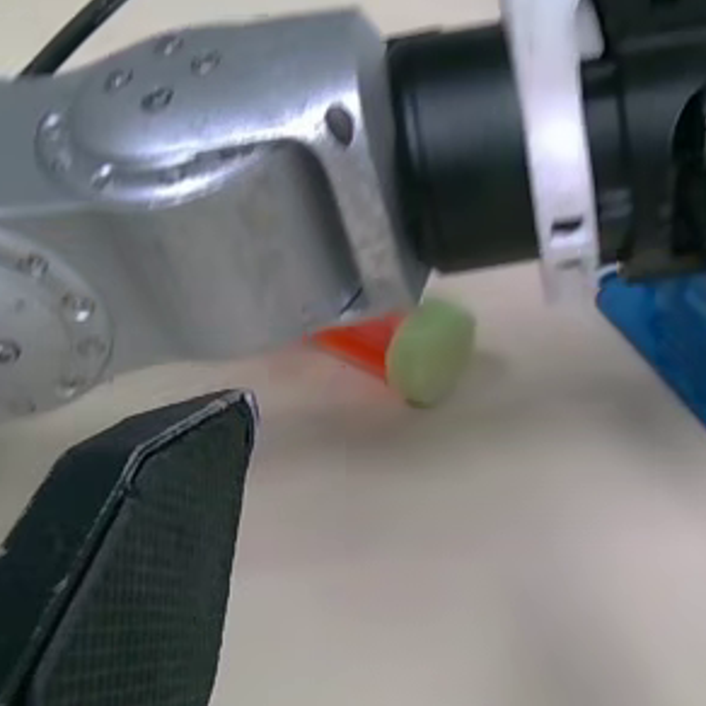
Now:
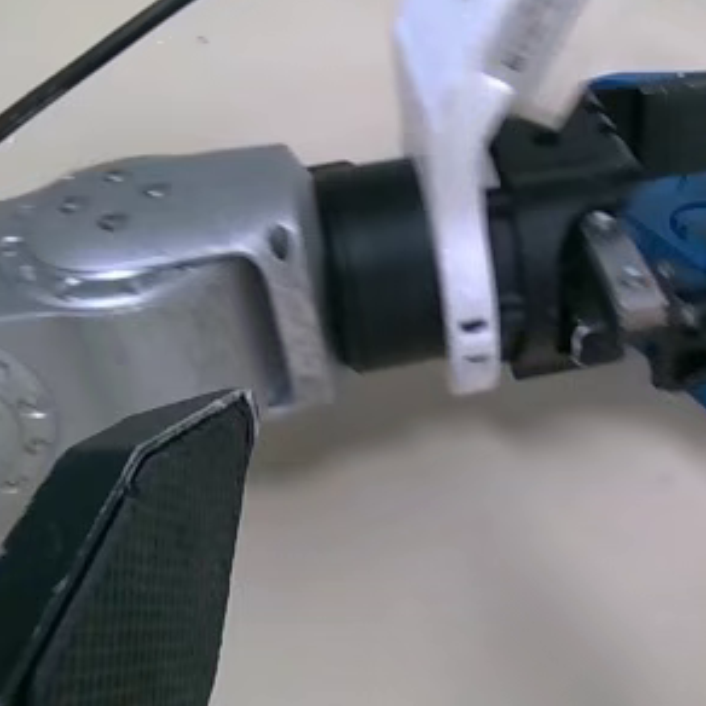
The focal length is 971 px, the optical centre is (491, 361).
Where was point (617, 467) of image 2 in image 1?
[698, 574]
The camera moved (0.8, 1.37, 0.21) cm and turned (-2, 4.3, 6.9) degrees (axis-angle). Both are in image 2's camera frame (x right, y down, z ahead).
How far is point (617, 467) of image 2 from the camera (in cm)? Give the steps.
Match in image 1: (698, 574)
Lens distortion: small
Corrected for the turn = (698, 574) rotated by (2, -4.3, -6.9) degrees = (643, 515)
Parallax in y = 515 − 467 = 48 px
Pixels from centre = 515 − 361 = 154 px
Depth = (focal length × move down − pixels from centre × move ahead) / parallax = (971 × 1.37 − 154 × 0.21) / 48 = (1330.27 − 32.34) / 48 = 1297.93 / 48 = 27.0 cm
